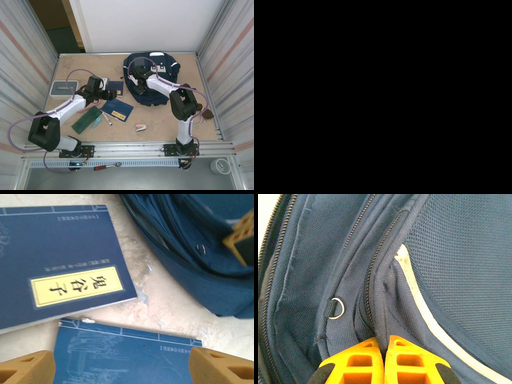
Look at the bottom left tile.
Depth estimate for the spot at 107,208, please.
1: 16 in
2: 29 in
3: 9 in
3: 9 in

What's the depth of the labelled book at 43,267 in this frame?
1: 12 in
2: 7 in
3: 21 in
2: 7 in

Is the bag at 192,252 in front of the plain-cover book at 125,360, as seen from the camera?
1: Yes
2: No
2: No

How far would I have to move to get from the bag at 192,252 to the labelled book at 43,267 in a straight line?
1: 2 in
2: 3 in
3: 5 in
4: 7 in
4: 7 in

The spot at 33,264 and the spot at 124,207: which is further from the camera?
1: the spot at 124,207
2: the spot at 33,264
1: the spot at 124,207

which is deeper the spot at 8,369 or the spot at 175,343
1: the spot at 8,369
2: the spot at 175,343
2: the spot at 175,343

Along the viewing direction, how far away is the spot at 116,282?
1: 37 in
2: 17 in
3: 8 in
3: 8 in

